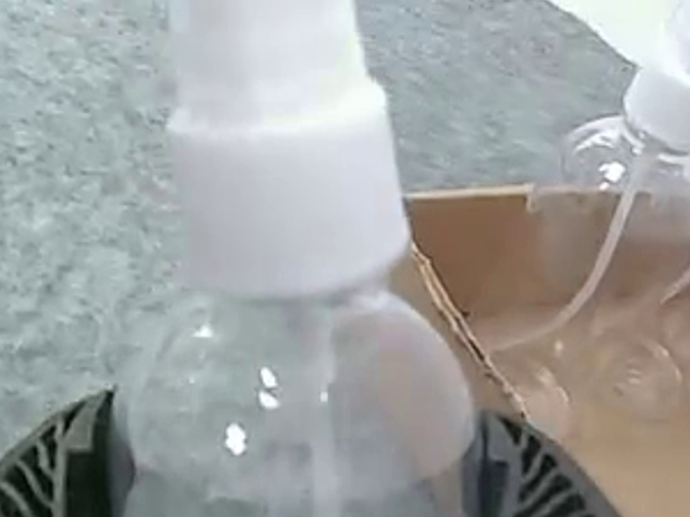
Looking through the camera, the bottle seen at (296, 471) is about 11.7 centimeters away.
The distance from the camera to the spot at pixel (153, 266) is 32.7 centimeters.
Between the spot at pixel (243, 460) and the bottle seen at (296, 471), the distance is 0.6 centimeters.
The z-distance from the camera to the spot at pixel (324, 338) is 11.4 centimeters.
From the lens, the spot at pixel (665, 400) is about 36.3 centimeters away.
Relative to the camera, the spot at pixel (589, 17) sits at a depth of 57.1 centimeters.
